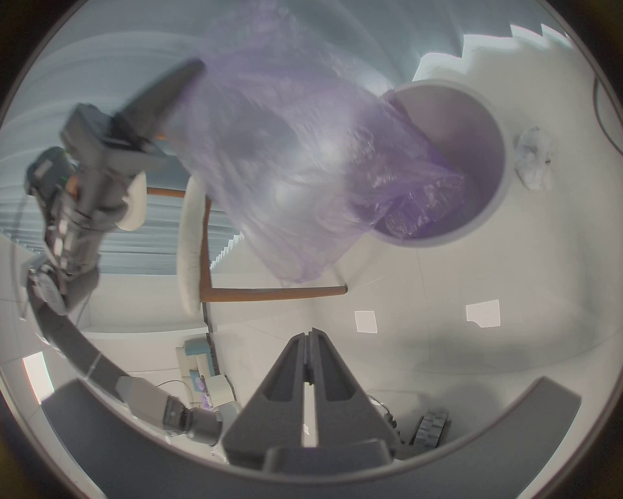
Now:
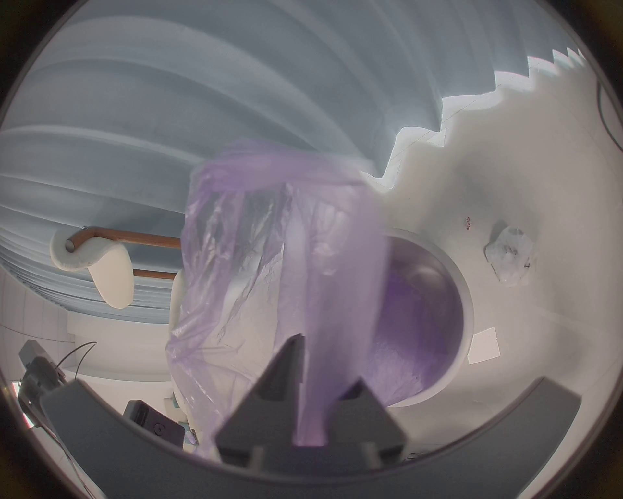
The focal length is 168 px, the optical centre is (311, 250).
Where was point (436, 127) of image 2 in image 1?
[458, 53]
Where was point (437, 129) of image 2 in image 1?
[459, 55]
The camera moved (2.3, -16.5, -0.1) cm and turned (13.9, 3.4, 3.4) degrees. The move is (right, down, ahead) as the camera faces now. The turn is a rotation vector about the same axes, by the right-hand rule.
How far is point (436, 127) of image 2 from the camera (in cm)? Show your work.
Same point in image 1: (458, 53)
Lens distortion: too large to triangulate
Estimated depth: about 30.6 cm
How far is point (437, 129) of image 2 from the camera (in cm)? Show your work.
Same point in image 1: (459, 55)
Lens distortion: too large to triangulate
Estimated depth: about 30.9 cm
